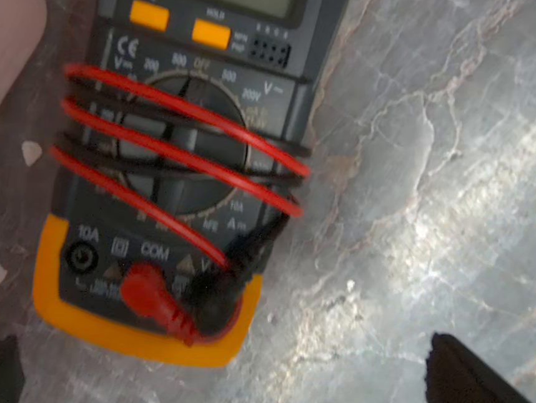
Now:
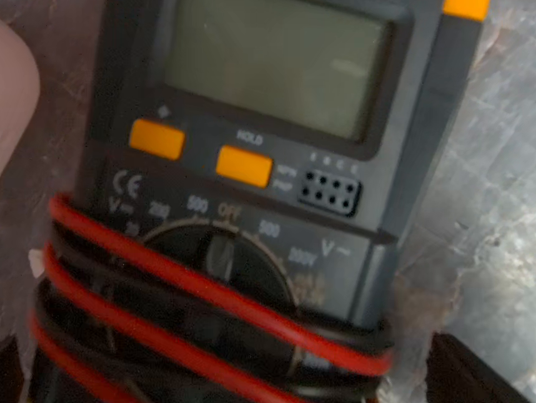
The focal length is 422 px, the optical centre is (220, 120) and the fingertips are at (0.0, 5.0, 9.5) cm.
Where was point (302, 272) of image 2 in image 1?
[251, 105]
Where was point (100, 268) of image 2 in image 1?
[113, 103]
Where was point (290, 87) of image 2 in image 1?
out of view
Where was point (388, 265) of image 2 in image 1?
[307, 100]
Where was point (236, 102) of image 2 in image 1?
out of view
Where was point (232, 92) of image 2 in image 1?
out of view
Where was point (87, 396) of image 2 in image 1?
[98, 202]
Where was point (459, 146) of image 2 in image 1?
[363, 47]
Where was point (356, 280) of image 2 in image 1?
[287, 109]
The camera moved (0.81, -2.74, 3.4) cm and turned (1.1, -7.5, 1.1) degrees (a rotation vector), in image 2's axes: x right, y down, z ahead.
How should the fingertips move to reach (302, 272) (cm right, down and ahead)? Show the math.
Match in image 1: (251, 105)
Lens distortion: small
Corrected for the turn = (251, 105) rotated by (-1.1, 7.5, -1.1) degrees = (307, 112)
Shift in y = 112 - 272 = -160 px
Pixels from centre = 112 - 120 = -8 px
Depth = (focal length * move down - pixels from centre * move ahead) / shift = (422 * (-2.74) - (-8) * 3.4) / (-160) = (-1156.28 - (-27.2)) / (-160) = -1129.08 / (-160) = 7.1 cm
Right of the camera = (x - centre x) * depth / focal length = (302 - 220) * 7.1 / 422 = 1.4 cm
Down from the camera = (y - centre y) * depth / focal length = (272 - 120) * 7.1 / 422 = 2.6 cm
From the fingertips = (right, down, depth) - fingertips = (1.4, 2.6, 7.1) - (0.0, 5.0, 9.5) = (1.4, -2.4, -2.4) cm
Between the fingers? no
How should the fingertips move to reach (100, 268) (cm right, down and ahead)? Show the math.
Match in image 1: (113, 103)
Lens distortion: small
Corrected for the turn = (113, 103) rotated by (-1.1, 7.5, -1.1) degrees = (170, 113)
Shift in y = 113 - 268 = -155 px
Pixels from centre = 113 - 120 = -7 px
Depth = (focal length * move down - pixels from centre * move ahead) / shift = (422 * (-2.74) - (-7) * 3.4) / (-155) = (-1156.28 - (-23.8)) / (-155) = -1132.48 / (-155) = 7.3 cm
Right of the camera ≈ -2.1 cm
Down from the camera ≈ 2.4 cm
From the fingertips = (right, down, depth) - fingertips = (-2.1, 2.4, 7.3) - (0.0, 5.0, 9.5) = (-2.1, -2.6, -2.2) cm
Between the fingers? no
